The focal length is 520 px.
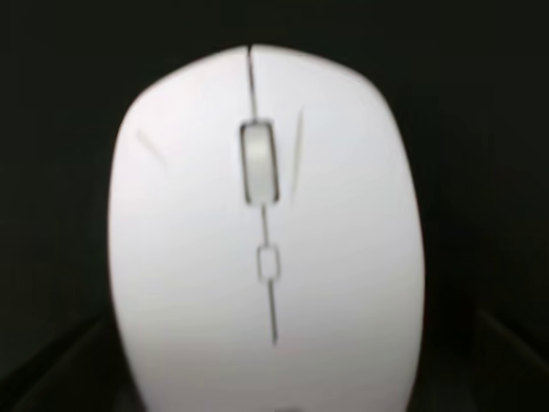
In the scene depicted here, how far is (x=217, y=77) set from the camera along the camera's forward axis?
90 mm

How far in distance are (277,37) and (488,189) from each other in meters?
0.063

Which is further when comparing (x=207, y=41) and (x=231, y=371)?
(x=207, y=41)

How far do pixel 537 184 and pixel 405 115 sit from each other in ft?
0.121

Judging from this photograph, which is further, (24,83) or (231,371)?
(24,83)

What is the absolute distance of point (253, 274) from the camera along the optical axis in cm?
8.9

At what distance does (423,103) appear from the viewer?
124 mm

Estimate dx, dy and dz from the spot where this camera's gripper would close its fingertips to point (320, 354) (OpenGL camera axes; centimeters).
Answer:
(0.4, 0.6, 3.0)

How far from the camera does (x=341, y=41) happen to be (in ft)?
0.400

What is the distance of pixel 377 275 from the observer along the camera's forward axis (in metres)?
0.090

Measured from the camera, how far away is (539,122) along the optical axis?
0.413 ft

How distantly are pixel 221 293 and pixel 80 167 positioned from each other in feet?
0.182

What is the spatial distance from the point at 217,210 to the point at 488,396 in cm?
7.2

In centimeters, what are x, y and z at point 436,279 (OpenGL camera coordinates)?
(4.1, -1.7, -12.9)

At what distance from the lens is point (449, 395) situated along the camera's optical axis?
0.132 m

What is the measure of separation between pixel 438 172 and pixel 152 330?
0.253 feet

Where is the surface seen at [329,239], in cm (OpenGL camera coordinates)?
(1.0, -0.5, -8.9)

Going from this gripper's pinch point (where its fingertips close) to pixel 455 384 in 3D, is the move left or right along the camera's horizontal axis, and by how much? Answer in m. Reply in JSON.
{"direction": "right", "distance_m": 0.041}

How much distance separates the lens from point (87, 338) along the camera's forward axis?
0.108 meters

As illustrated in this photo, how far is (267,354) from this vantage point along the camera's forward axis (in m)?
0.090

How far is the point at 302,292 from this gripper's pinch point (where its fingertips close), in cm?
3.5

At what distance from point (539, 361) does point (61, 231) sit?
0.105 meters

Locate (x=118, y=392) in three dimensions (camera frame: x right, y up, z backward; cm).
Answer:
(-3.7, -4.4, -12.7)

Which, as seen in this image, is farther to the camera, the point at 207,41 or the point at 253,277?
the point at 207,41
